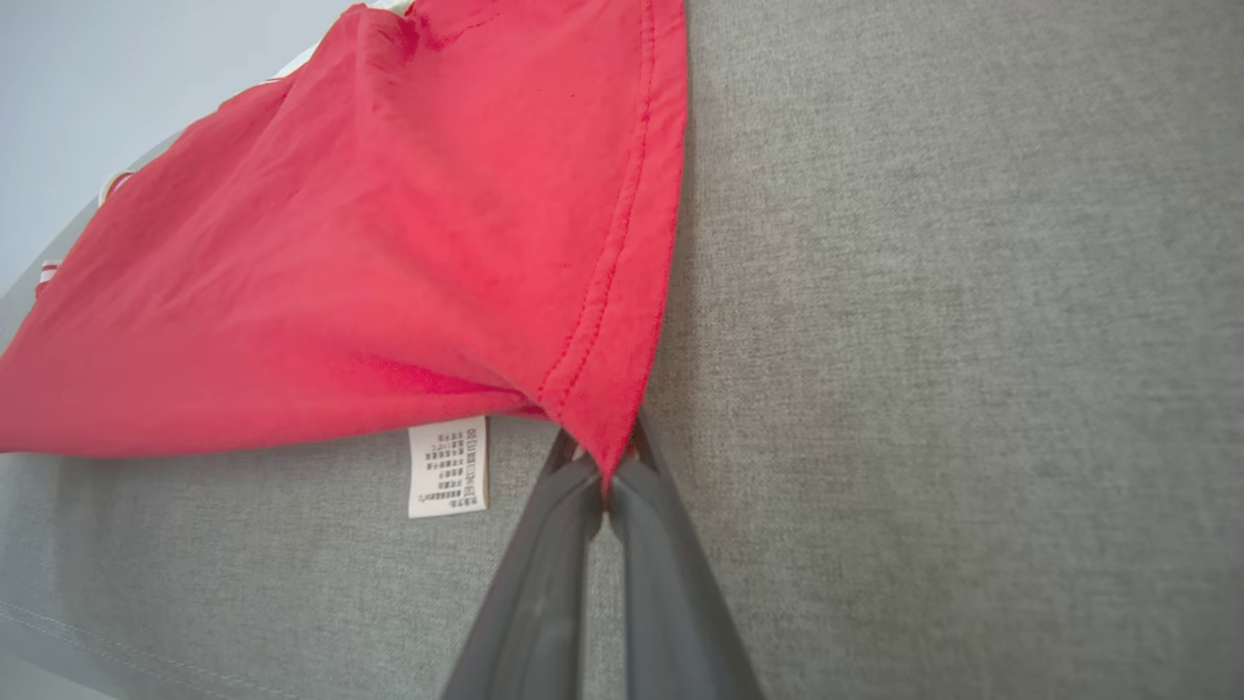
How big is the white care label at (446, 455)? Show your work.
Actual size ~ 2.7 cm
Edges: (446, 422), (448, 514)
Size in the image = sqrt((448 - 446)**2 + (514 - 422)**2) = 92 px
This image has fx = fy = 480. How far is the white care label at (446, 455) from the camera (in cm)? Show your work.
Depth = focal length * actual size / size in the image = 480 * 2.7 / 92 = 14.1 cm
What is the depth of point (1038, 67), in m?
0.115
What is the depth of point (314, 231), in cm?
19.0
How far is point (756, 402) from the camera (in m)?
0.106
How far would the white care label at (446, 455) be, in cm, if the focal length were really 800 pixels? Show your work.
Depth = focal length * actual size / size in the image = 800 * 2.7 / 92 = 23.5 cm
